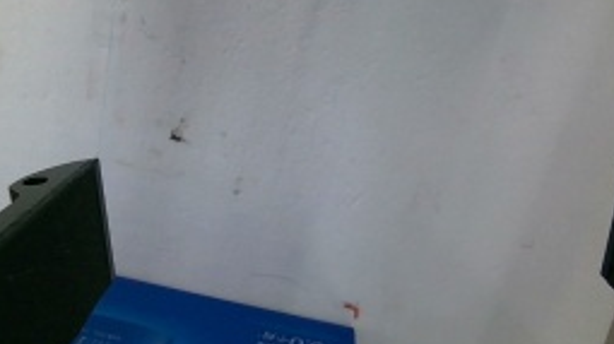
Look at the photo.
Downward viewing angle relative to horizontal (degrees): 76
